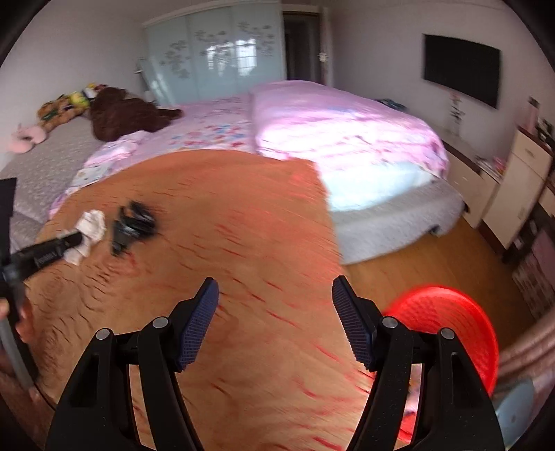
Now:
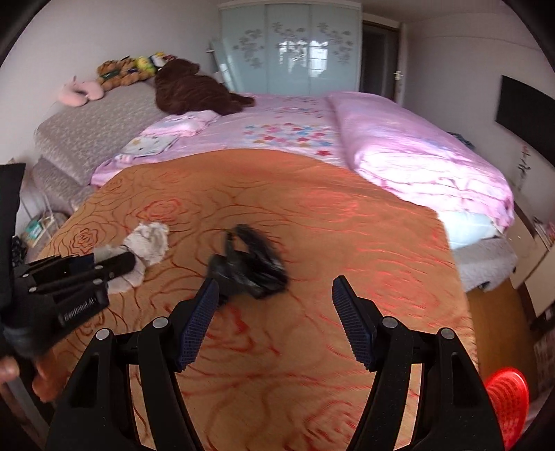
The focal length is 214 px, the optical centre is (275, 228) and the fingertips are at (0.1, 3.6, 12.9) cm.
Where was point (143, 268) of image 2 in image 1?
[89, 243]
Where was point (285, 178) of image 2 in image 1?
[186, 168]
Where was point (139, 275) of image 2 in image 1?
[87, 248]
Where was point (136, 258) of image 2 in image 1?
[83, 236]
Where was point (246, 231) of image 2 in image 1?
[134, 204]
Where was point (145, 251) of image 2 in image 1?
[89, 230]
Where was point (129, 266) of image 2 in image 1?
[78, 240]
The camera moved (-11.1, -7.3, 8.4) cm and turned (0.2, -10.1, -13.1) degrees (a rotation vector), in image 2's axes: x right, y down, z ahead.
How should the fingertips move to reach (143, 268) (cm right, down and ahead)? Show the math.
Same point in image 1: (89, 243)
Lens distortion: too large to triangulate
Depth ≈ 17.3 cm
Right of the camera ≈ -12.6 cm
Down from the camera ≈ 3.8 cm
From the fingertips = (right, down, depth) - fingertips = (-12.6, 3.8, 17.3) - (0.1, 3.6, 12.9) = (-12.7, 0.2, 4.4) cm
If I closed now, would that point be between the fingertips? no
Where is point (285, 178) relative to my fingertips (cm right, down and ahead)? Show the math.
Same point in image 1: (186, 168)
Lens distortion: too large to triangulate
Depth ≈ 33.5 cm
Right of the camera ≈ 1.6 cm
Down from the camera ≈ -8.0 cm
From the fingertips = (right, down, depth) - fingertips = (1.6, -8.0, 33.5) - (0.1, 3.6, 12.9) = (1.5, -11.6, 20.6) cm
If I closed now, would that point be between the fingertips? no
